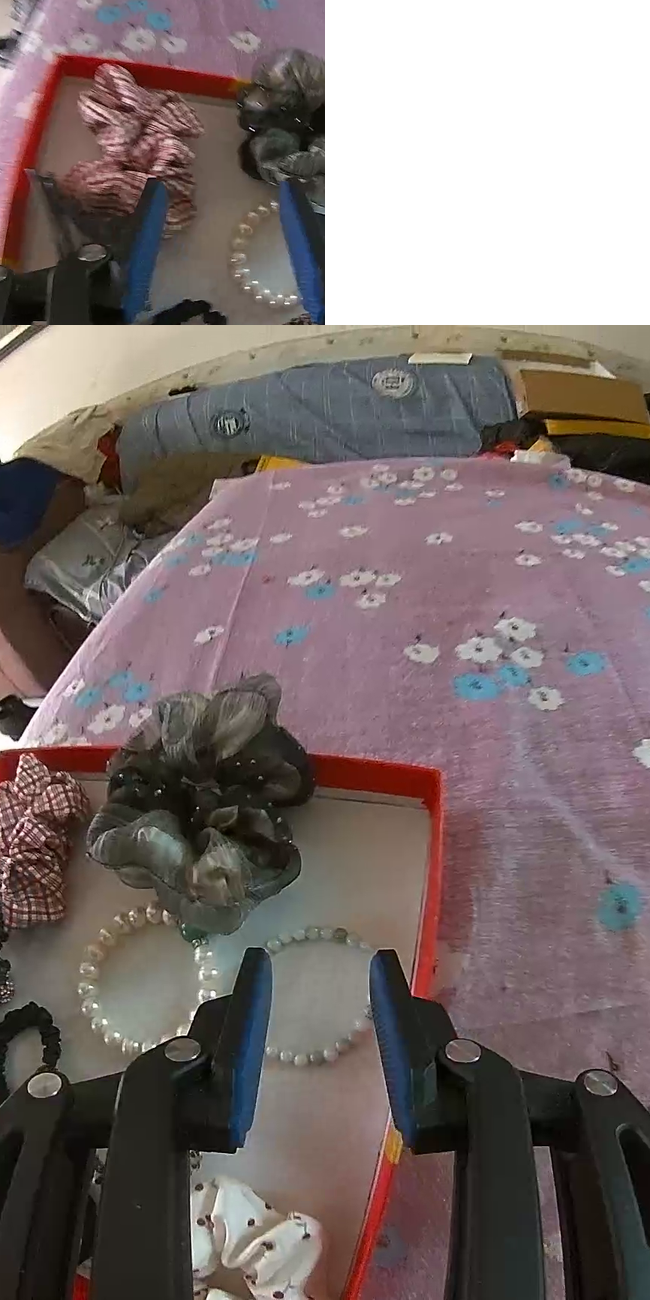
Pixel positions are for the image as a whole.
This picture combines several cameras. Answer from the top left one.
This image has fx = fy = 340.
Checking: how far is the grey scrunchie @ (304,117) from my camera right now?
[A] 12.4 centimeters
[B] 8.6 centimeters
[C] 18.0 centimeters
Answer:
C
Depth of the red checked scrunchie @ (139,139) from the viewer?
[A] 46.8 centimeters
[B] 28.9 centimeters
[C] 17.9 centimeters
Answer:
C
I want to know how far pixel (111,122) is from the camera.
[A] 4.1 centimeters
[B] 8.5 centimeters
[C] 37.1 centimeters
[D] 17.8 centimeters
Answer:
D
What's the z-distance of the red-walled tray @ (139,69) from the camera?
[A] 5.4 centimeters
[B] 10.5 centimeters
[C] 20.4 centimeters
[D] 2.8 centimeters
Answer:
C
